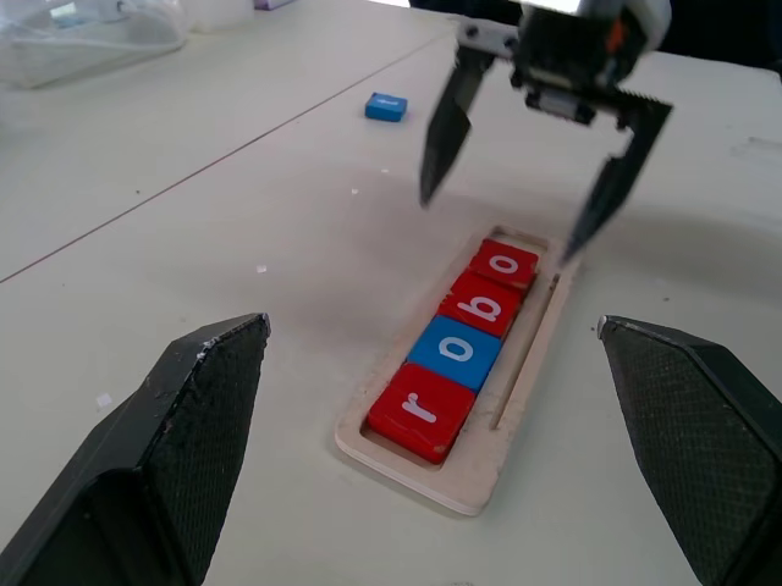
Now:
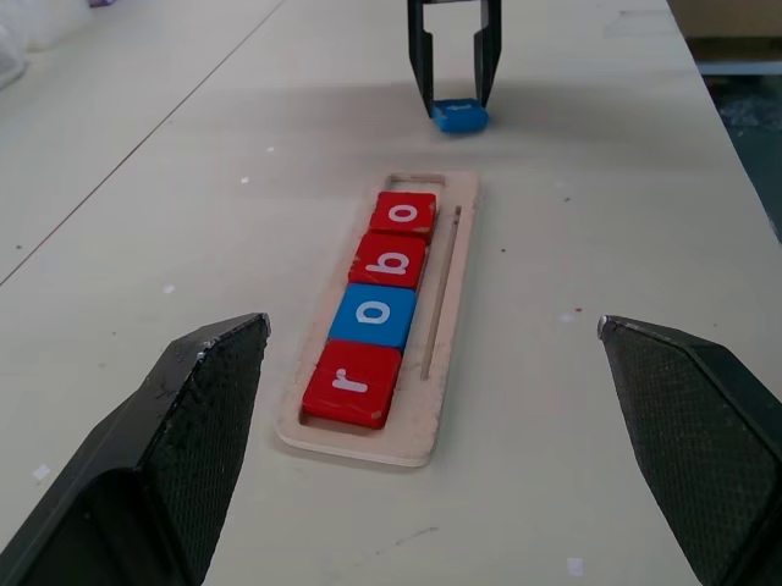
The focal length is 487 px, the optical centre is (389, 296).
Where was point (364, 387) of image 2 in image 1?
[433, 418]
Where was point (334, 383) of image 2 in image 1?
[403, 405]
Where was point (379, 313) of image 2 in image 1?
[462, 351]
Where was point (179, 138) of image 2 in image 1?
[304, 138]
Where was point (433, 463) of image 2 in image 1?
[484, 515]
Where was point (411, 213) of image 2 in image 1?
[511, 266]
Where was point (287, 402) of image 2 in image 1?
[352, 409]
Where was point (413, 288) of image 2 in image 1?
[499, 338]
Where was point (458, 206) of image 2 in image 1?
[557, 274]
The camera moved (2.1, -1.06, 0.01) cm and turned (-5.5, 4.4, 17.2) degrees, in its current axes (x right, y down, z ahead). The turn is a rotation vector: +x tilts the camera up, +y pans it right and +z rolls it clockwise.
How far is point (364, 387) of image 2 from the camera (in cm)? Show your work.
In image 1: (433, 418)
Lens distortion: small
Without the rotation = (433, 418) rotated by (5.5, -4.4, -17.2) degrees = (422, 357)
Shift in x = 422 - 364 = 58 px
Pixels from centre = 422 - 389 = 33 px
Depth = (focal length * move right - pixels from centre * move ahead) / shift = (487 * 2.1 - 33 * 0.01) / 58 = (1022.7 - 0.33) / 58 = 1022.37 / 58 = 17.6 cm
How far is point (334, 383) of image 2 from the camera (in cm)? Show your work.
In image 1: (403, 405)
Lens distortion: small
Without the rotation = (403, 405) rotated by (5.5, -4.4, -17.2) degrees = (390, 354)
Shift in x = 390 - 334 = 56 px
Pixels from centre = 390 - 389 = 1 px
Depth = (focal length * move right - pixels from centre * move ahead) / shift = (487 * 2.1 - 1 * 0.01) / 56 = (1022.7 - 0.01) / 56 = 1022.69 / 56 = 18.3 cm
